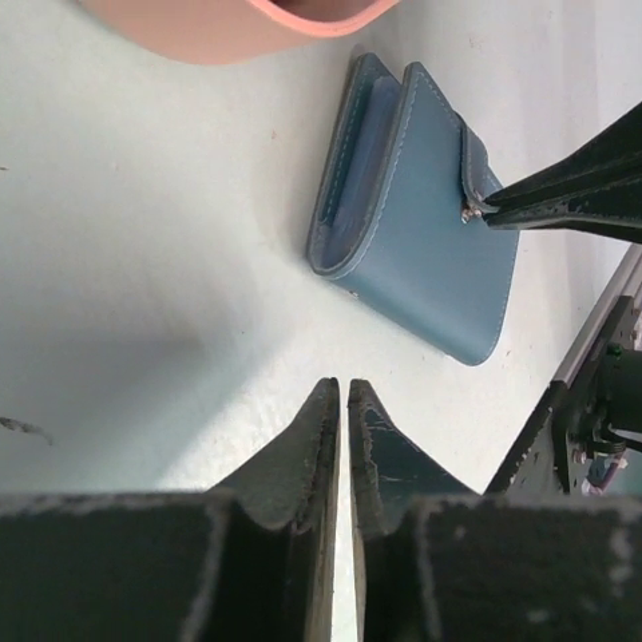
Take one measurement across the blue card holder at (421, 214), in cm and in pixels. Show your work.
True size ≈ 7.5 cm
Opposite edges: (394, 321), (449, 105)
Apparent size = √((449 − 394)² + (321 − 105)²) = 223 px
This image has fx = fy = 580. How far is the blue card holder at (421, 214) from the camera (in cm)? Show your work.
Distance = focal length × true size ÷ apparent size = 580 × 7.5 ÷ 223 = 19.5 cm
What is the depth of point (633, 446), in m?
0.433
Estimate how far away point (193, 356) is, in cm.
14.2
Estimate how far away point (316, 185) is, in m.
0.174
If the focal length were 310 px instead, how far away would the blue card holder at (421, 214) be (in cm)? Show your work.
Distance = focal length × true size ÷ apparent size = 310 × 7.5 ÷ 223 = 10.4 cm
